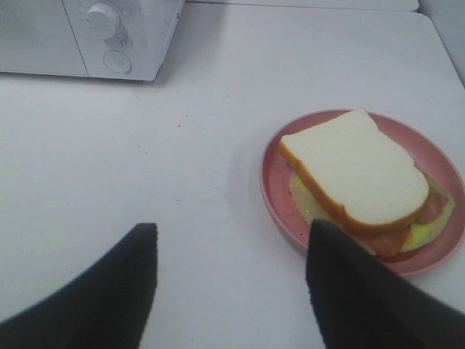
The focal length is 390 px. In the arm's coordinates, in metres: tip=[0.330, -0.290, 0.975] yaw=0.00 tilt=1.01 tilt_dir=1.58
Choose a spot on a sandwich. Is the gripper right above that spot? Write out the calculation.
Sandwich: at (356, 175)
Where the gripper would land: below the picture
Error right in the picture ≈ 0.121 m
Error up in the picture ≈ 0.152 m
Picture right, in the arm's axes = (cos(yaw), sin(yaw)) = (cos(0.00), sin(0.00)) = (1.000, 0.000)
Picture up, in the arm's axes = (-sin(yaw), cos(yaw)) = (0.000, 1.000)
Move = error right × picture right + error up × picture up = 0.121 × (1.000, 0.000) + 0.152 × (0.000, 1.000) = (0.121, 0.152) m
Target = tip + move = (0.330, -0.290) + (0.121, 0.152) = (0.451, -0.138) m
Length of the move = √(0.121² + 0.152²) = 0.194 m
Lined up (within 0.02 m)? 0.194 ≥ 0.02, so no
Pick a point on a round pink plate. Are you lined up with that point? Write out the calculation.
Round pink plate: at (275, 175)
Where the gripper would land: below the picture
Error right in the picture ≈ 0.052 m
Error up in the picture ≈ 0.183 m
Picture right, in the arm's axes = (cos(yaw), sin(yaw)) = (cos(0.00), sin(0.00)) = (1.000, 0.000)
Picture up, in the arm's axes = (-sin(yaw), cos(yaw)) = (0.000, 1.000)
Move = error right × picture right + error up × picture up = 0.052 × (1.000, 0.000) + 0.183 × (0.000, 1.000) = (0.052, 0.183) m
Target = tip + move = (0.330, -0.290) + (0.052, 0.183) = (0.382, -0.107) m
Length of the move = √(0.052² + 0.183²) = 0.190 m
Lined up (within 0.02 m)? 0.190 ≥ 0.02, so no
